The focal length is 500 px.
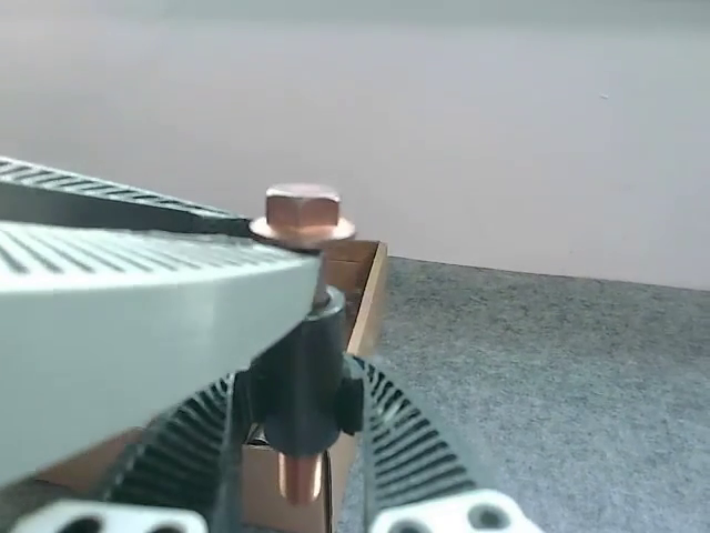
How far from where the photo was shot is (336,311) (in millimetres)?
101

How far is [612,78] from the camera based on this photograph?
370mm

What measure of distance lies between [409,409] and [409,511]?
1.03 inches

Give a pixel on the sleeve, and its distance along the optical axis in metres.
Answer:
(296, 376), 0.102 metres

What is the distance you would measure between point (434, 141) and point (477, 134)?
0.119 ft

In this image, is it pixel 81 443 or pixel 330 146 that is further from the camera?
pixel 330 146

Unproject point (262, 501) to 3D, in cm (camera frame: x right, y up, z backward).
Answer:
(-4.7, -10.9, -23.4)

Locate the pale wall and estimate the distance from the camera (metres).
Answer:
(499, 123), 0.406 metres

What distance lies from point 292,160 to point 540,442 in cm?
31.6

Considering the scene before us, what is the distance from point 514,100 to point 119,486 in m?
0.39

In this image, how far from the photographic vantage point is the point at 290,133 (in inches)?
17.90

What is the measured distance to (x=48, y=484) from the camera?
0.27 meters

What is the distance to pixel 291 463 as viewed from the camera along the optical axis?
0.370 feet

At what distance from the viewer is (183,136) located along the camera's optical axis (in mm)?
483

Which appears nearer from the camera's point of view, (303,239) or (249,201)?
(303,239)

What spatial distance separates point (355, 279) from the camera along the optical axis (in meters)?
0.39

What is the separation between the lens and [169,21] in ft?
1.40

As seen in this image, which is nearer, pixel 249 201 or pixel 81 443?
pixel 81 443

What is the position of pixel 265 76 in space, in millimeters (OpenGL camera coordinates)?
(-85, 164, -432)
